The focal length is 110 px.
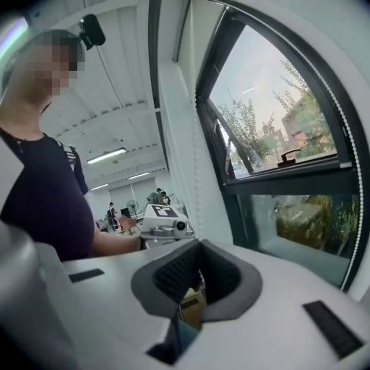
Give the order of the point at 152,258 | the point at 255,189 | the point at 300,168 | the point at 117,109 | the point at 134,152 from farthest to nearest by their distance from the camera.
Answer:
the point at 134,152
the point at 117,109
the point at 255,189
the point at 300,168
the point at 152,258

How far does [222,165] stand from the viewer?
76.6 centimetres

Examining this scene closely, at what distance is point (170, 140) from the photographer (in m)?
1.779

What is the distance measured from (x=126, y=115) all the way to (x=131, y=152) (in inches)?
73.78

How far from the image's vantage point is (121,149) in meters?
2.611

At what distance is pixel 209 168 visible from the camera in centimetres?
78.7

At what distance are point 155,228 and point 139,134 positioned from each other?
3.087 meters

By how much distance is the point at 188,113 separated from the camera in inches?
31.30

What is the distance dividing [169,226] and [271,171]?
16.91 inches

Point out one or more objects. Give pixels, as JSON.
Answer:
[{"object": "cardboard box", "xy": [190, 306]}]

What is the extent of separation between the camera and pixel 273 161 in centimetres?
53.5

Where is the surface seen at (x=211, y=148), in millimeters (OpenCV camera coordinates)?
(195, -278, 782)

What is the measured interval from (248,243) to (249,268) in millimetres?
996

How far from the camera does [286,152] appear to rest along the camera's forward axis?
0.428 metres

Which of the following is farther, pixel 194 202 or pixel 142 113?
pixel 142 113

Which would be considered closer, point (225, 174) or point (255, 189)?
point (255, 189)

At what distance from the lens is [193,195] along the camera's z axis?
0.766 m

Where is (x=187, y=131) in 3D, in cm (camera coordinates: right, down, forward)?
(1.1, -40.4, 78.5)
